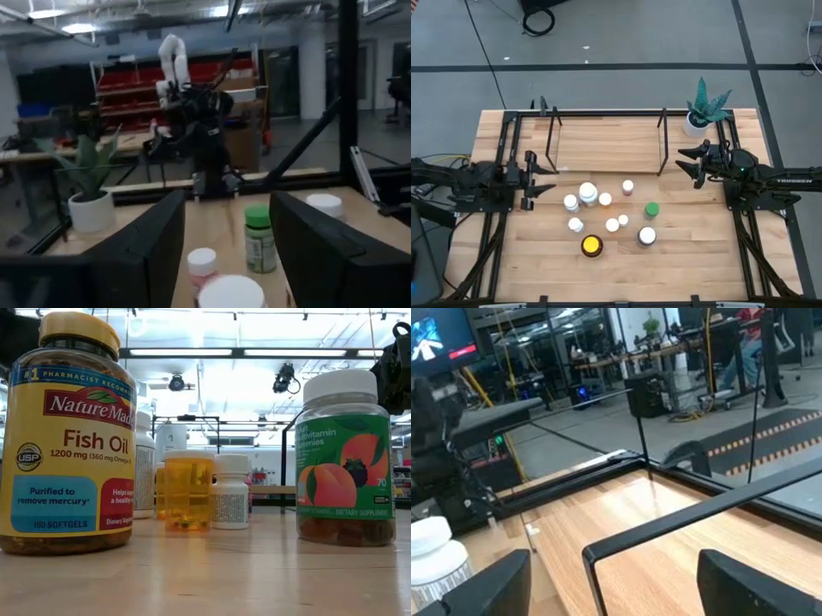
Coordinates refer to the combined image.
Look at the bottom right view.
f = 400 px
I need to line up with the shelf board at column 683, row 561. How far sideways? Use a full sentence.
With respect to the gripper tips, the lateral displacement of the shelf board at column 683, row 561 is 0.085 m right.
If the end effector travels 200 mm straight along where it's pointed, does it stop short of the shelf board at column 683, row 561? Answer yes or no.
Yes
